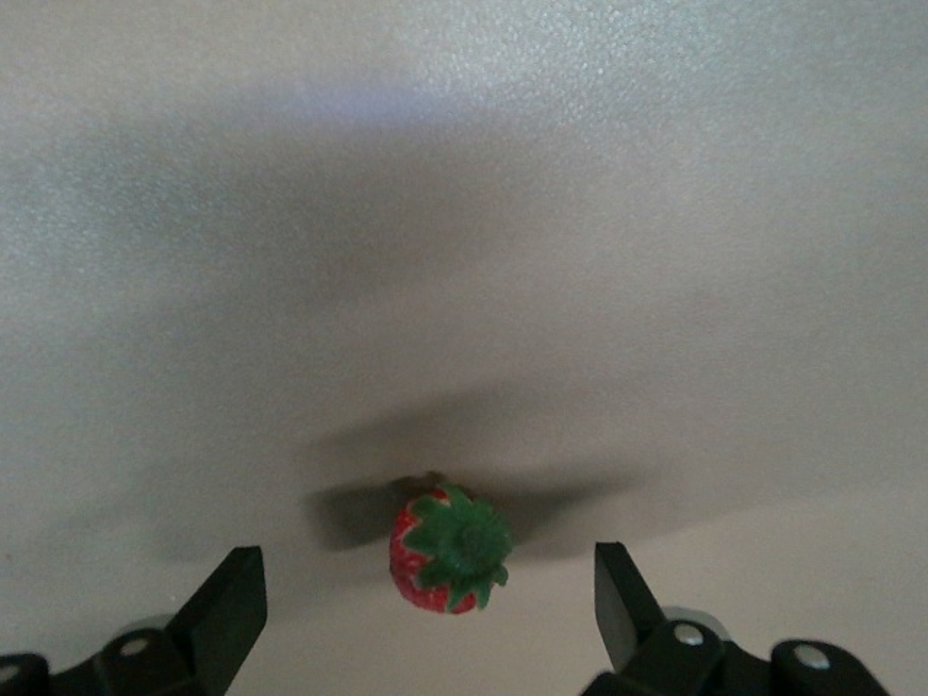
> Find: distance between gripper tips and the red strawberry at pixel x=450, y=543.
approximately 2.3 cm
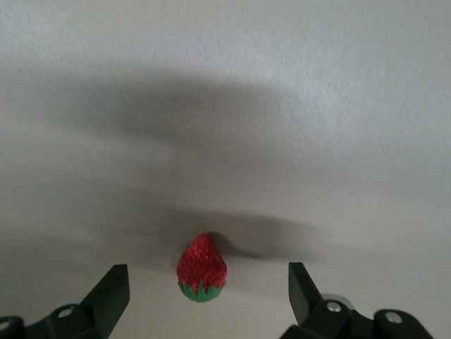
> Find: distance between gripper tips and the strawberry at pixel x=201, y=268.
approximately 0.5 cm
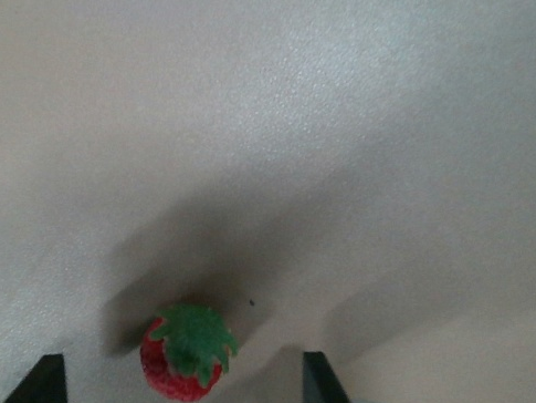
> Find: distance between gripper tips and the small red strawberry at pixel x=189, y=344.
approximately 2.8 cm
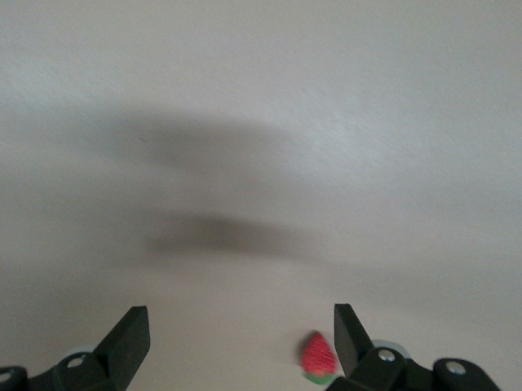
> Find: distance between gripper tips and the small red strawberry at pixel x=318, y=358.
approximately 14.6 cm
